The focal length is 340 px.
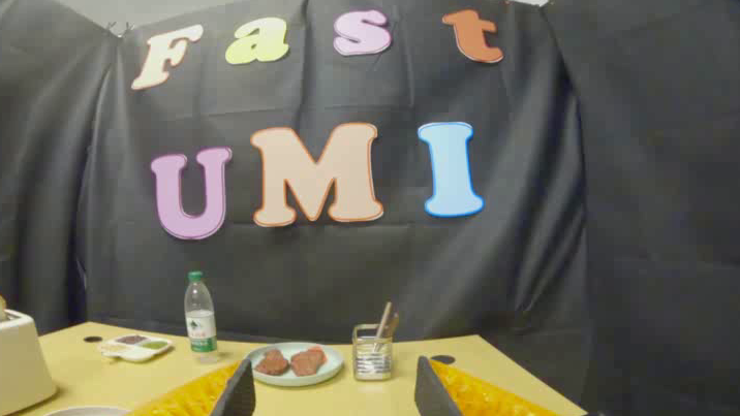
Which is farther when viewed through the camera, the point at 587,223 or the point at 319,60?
the point at 319,60

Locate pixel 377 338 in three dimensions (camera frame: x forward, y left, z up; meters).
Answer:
(0.612, -0.019, -0.288)

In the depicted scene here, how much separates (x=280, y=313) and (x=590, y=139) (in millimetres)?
1165

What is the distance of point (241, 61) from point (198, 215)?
0.655 metres

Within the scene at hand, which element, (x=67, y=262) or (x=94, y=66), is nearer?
(x=67, y=262)

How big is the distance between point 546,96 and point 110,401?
4.768 feet

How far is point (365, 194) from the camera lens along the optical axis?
988mm

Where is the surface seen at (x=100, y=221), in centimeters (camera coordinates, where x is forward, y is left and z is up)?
(95.1, 97.5, -3.4)

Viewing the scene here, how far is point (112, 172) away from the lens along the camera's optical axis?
98.9 centimetres

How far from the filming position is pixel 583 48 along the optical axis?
2.846ft

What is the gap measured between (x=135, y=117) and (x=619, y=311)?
1814 mm

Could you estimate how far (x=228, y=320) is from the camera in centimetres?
95.4

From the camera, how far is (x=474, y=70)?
103.4 centimetres

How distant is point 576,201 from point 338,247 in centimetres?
76.0

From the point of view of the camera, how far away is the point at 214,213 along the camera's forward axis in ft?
3.275

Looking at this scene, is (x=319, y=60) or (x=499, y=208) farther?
(x=319, y=60)

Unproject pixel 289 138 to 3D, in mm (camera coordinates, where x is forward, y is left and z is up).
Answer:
(1014, 245, 250)

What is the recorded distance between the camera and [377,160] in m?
1.001

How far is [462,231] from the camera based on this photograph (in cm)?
96.0

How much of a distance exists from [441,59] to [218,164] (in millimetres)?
848

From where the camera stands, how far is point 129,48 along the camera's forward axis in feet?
3.572
